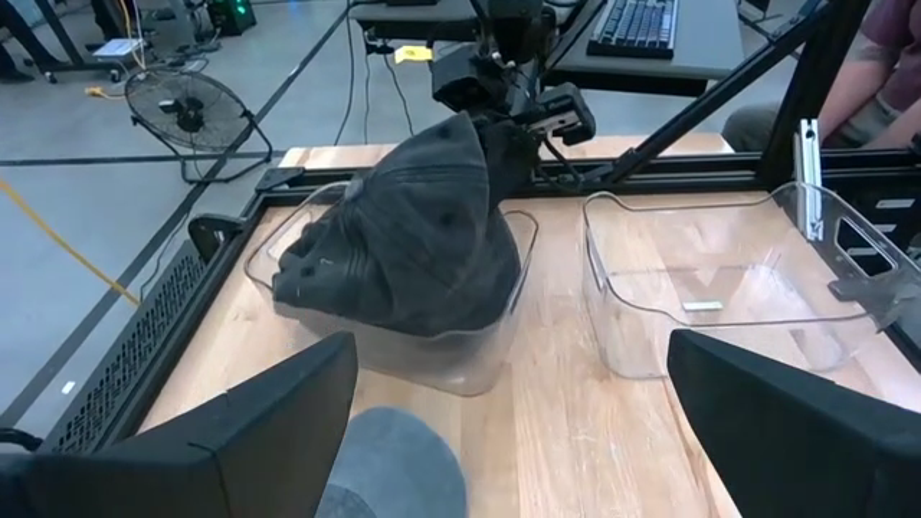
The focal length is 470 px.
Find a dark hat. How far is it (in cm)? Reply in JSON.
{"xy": [405, 264], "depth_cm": 36.3}
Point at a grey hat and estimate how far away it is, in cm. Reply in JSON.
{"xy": [395, 476], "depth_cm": 33.7}
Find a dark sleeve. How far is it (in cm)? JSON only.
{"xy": [884, 28], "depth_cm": 108.8}
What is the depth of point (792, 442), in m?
0.071
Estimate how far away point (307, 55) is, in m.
3.714
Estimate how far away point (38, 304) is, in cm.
179.3
